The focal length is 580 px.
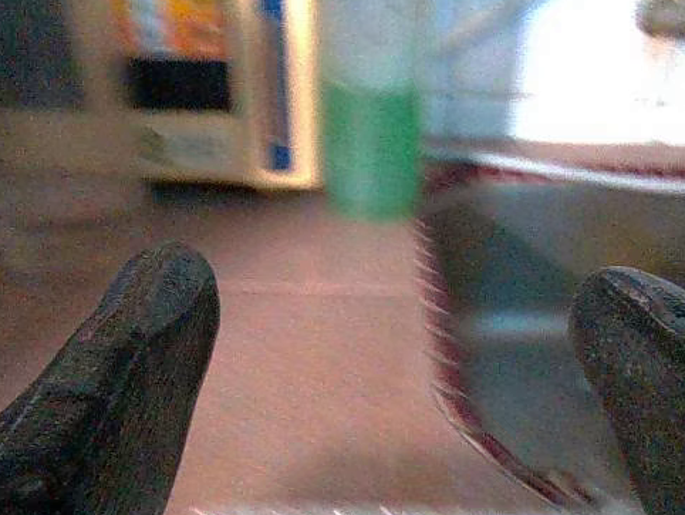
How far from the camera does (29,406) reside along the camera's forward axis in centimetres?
6.3

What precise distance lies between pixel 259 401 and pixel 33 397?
0.165 meters

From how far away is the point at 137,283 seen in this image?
85mm

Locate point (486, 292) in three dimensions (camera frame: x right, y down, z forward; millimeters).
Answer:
(122, 29, 476)

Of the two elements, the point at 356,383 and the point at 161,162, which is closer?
the point at 356,383

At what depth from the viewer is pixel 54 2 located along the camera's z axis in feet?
0.928

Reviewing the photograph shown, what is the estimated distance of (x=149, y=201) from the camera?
1.213 ft

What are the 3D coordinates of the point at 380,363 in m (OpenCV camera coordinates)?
(0.016, 0.045, 0.244)

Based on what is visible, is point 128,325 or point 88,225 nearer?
point 128,325

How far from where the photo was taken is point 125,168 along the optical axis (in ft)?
1.119

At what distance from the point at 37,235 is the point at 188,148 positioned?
9.7 centimetres

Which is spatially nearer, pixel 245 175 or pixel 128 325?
pixel 128 325

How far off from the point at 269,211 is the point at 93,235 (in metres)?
0.105

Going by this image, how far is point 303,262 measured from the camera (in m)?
0.315

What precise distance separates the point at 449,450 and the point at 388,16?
8.91 inches

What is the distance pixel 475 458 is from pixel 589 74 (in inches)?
16.12

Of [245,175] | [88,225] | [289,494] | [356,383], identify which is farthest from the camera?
[245,175]

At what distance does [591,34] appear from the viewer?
1.565 ft

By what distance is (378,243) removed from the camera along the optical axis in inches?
13.24

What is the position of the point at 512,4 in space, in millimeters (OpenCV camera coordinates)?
(141, -209, 468)

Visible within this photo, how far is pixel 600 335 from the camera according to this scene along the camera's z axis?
3.66 inches

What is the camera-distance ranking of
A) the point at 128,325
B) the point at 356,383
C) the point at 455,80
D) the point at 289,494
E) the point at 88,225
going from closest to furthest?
the point at 128,325 → the point at 289,494 → the point at 356,383 → the point at 88,225 → the point at 455,80

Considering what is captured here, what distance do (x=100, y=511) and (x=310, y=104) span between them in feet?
0.979
